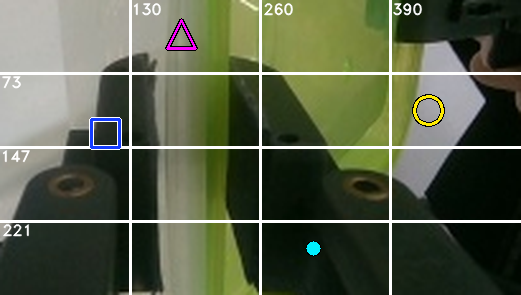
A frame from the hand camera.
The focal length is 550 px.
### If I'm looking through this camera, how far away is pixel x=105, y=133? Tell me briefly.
Somewhere near 82 mm.

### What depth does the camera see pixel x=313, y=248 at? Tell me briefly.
85 mm.

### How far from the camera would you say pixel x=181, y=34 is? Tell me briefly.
95 mm, roughly.

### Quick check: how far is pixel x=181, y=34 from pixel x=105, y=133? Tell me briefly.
approx 24 mm

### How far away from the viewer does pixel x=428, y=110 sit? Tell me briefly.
Maybe 450 mm.

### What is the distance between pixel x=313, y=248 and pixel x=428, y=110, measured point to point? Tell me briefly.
Around 386 mm.

